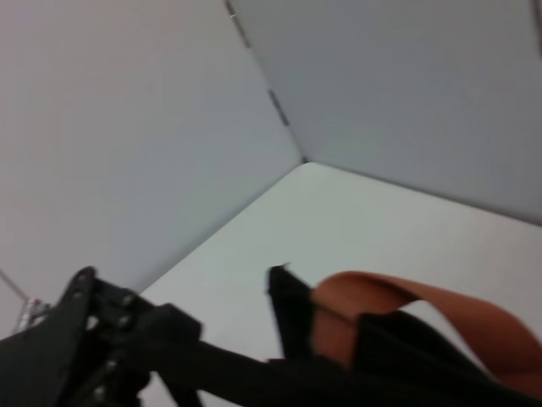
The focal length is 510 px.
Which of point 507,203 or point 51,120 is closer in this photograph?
point 507,203

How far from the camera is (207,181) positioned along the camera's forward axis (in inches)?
27.72

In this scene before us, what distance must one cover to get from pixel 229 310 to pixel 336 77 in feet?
0.920

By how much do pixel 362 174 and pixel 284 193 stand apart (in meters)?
0.111

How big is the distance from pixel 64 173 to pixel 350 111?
1.115 feet

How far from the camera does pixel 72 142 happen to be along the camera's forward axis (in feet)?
1.966

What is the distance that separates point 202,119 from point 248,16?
0.140 m

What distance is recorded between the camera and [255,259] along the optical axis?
1.984ft

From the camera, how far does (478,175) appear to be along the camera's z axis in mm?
489

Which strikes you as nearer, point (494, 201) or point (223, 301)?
point (494, 201)

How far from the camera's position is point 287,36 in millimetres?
596

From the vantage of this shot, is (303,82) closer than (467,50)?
No

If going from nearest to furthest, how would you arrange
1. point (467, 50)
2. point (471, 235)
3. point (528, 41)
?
point (528, 41), point (467, 50), point (471, 235)

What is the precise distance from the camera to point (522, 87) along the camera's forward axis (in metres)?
0.385

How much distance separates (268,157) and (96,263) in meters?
0.276

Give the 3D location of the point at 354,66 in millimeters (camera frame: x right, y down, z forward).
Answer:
(80, -143, 532)

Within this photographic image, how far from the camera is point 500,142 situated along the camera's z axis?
0.441 m

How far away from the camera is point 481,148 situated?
1.523 ft

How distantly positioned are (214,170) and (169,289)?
0.569 feet

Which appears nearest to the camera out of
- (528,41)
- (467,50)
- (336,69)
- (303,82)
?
(528,41)

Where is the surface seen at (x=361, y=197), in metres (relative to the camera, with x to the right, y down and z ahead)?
(0.100, -0.008, 0.607)

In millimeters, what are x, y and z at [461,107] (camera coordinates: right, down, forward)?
(160, -85, 449)

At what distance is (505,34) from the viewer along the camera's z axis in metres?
0.367
